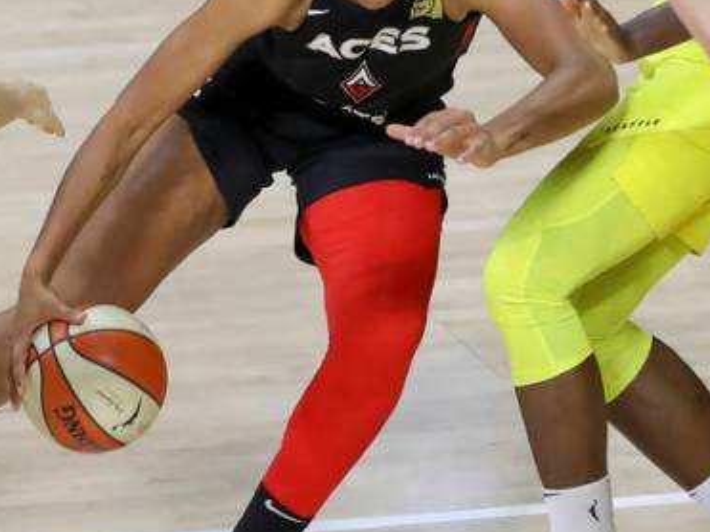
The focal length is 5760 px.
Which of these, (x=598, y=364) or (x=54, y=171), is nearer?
(x=598, y=364)

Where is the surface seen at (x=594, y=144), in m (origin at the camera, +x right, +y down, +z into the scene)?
(0.46, -0.23, 10.98)

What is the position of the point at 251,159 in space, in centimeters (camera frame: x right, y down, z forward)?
(-21, -21, 1161)

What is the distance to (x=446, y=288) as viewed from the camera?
14.7 metres

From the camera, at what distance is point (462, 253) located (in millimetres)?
15064

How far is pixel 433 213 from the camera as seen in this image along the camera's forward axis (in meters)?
11.2

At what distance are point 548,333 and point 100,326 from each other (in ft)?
2.77

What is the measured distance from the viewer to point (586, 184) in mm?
10820

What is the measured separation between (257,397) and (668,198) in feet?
9.63

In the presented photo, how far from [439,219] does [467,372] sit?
2585 mm

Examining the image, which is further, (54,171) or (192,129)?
(54,171)

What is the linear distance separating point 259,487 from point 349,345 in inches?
20.1

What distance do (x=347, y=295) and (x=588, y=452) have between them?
64 cm

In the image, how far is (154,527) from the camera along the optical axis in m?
12.3

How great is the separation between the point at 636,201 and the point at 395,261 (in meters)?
0.54

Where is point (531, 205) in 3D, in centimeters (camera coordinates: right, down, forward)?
(34, -11, 1098)

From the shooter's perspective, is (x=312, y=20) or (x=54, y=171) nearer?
(x=312, y=20)

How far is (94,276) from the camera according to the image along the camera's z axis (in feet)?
37.8

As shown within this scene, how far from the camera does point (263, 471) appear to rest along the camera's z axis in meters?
12.9

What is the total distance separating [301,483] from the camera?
10928mm

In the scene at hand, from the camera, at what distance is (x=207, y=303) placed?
14.6m
